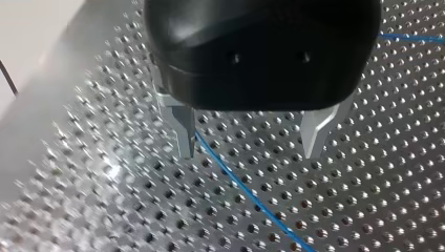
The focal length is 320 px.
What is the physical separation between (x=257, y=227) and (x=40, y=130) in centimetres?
22.1

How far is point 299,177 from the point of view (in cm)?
31.0

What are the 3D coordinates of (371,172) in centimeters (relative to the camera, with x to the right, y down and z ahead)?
(14.5, 3.7, 31.9)

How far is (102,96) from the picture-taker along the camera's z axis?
12.51 inches

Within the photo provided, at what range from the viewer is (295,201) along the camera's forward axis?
0.989 ft

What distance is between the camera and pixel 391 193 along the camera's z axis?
313 millimetres

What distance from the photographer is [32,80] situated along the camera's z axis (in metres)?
0.32

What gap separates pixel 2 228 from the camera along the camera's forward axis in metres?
0.27

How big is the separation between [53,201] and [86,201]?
0.03 meters

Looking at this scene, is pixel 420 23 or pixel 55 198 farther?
pixel 420 23

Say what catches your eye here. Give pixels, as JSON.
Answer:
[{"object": "blue cable", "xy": [247, 191]}]

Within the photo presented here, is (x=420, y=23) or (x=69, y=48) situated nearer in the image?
(x=69, y=48)

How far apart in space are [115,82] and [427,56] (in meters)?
0.35

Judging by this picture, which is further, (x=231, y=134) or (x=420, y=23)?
(x=420, y=23)

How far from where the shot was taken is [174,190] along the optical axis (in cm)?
29.3

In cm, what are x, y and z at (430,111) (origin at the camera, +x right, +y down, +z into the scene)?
(22.4, -2.6, 35.1)

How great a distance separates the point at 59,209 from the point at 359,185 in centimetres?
27.8

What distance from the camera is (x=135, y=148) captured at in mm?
303
